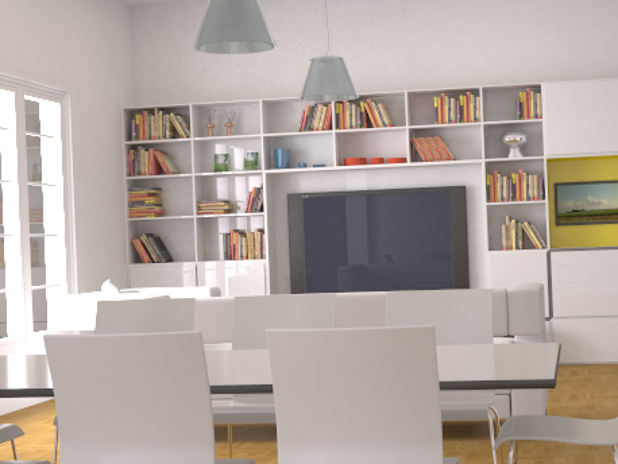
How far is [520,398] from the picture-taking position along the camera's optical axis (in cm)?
667

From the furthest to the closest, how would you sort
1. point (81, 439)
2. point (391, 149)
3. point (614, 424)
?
point (391, 149) → point (614, 424) → point (81, 439)

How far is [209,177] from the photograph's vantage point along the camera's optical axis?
11.4m

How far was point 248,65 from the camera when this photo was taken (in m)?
11.4

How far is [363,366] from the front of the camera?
3283 millimetres

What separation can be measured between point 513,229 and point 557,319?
87 cm

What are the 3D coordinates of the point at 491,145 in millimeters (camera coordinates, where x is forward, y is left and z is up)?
(10775, -1658, 789)

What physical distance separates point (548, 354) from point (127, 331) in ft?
6.95

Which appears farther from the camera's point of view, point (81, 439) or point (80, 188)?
point (80, 188)

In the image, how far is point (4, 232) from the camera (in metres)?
9.00

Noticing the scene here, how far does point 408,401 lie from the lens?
10.8 ft

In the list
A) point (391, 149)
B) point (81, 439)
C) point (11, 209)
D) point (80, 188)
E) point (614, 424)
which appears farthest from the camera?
point (391, 149)

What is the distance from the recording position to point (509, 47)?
35.5 ft

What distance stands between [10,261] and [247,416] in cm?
461

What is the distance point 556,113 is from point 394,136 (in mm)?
1516

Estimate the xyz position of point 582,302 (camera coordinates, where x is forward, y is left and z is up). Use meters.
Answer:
(10.31, -2.38, -0.62)

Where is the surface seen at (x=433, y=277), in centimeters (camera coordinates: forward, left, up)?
(1082, -113, -41)

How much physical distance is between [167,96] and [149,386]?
834cm

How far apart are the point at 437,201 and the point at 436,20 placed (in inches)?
66.1

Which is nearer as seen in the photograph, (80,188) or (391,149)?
(80,188)

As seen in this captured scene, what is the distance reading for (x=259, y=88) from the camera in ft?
37.2

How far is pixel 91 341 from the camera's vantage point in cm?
342

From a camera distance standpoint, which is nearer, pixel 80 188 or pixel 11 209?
pixel 11 209
